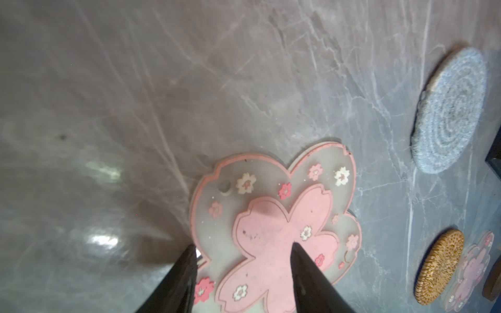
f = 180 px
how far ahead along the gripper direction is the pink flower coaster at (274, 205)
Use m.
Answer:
The pink flower coaster at (274, 205): 0.023 m.
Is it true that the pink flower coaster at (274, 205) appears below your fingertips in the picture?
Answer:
No.
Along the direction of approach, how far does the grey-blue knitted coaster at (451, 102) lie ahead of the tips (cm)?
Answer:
Close to 9.5 cm.
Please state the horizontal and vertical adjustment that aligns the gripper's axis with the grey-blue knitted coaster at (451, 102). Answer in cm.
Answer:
To line the gripper up with the grey-blue knitted coaster at (451, 102) in its own frame, it should move 18.7 cm right and 5.5 cm up.
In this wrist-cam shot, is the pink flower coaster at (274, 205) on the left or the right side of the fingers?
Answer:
Looks like right.
